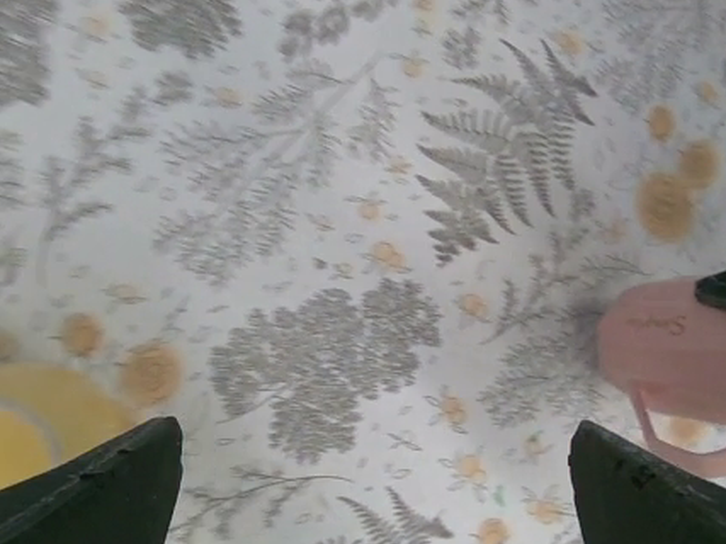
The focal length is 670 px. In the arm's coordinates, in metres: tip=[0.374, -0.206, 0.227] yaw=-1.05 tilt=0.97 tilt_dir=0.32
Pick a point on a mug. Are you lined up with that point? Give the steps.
Mug: at (686, 359)
Spot straight below the gripper: (261, 412)
Offset right in the picture ≈ 0.194 m
Offset up in the picture ≈ 0.028 m
Picture right, in the arm's axes = (cos(yaw), sin(yaw)) = (cos(-1.05), sin(-1.05)) = (0.498, -0.867)
Picture up, in the arm's axes = (-sin(yaw), cos(yaw)) = (0.867, 0.498)
Move = offset right * picture right + offset up * picture up = 0.194 * (0.498, -0.867) + 0.028 * (0.867, 0.498) = (0.121, -0.154) m
Goal = tip + move = (0.374, -0.206) + (0.121, -0.154) = (0.495, -0.360) m
Length of the move = sqrt(0.121^2 + (-0.154)^2) = 0.196 m
Lined up (within 0.02 m)? 0.196 >= 0.02, so no
